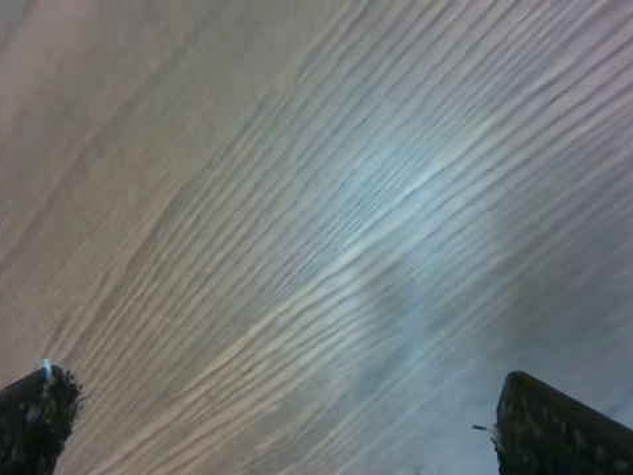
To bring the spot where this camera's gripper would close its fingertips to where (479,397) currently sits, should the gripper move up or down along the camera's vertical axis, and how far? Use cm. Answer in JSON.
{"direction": "down", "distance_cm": 6.3}

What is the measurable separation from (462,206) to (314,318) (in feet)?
0.402

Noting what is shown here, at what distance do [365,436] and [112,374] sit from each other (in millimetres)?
219

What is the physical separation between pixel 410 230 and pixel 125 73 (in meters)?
0.272

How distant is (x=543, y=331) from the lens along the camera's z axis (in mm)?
255

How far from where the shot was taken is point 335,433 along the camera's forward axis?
0.294 meters

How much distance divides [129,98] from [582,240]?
348 millimetres

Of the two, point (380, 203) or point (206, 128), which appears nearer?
point (380, 203)

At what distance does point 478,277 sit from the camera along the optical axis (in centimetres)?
26.7

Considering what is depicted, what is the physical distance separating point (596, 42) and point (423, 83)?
95mm

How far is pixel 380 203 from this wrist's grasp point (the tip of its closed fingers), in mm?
205

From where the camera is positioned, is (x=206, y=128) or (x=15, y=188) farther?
(x=15, y=188)

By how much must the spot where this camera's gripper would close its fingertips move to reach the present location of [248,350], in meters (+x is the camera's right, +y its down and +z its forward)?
(-0.045, 0.049, 0.221)

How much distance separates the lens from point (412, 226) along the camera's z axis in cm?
28.0

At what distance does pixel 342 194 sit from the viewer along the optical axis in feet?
0.966

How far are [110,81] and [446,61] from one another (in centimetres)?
27.7

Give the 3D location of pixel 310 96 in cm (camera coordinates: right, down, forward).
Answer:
(-0.5, -9.9, 30.2)

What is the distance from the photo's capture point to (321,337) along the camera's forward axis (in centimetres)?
29.8

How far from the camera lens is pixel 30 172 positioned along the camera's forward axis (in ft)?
1.281

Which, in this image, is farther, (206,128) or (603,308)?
(206,128)

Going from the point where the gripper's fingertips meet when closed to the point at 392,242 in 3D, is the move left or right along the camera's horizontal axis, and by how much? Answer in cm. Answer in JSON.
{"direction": "right", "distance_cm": 5.5}

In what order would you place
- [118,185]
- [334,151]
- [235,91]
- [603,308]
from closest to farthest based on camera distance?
[603,308] → [334,151] → [235,91] → [118,185]

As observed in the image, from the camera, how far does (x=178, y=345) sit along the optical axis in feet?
1.099

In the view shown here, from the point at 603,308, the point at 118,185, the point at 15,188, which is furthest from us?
the point at 15,188

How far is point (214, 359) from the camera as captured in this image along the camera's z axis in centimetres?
32.5

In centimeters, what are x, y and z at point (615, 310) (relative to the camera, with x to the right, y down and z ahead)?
(16.5, 4.1, 24.5)

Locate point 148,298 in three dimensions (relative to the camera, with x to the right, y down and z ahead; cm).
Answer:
(-13.9, 5.1, 34.5)
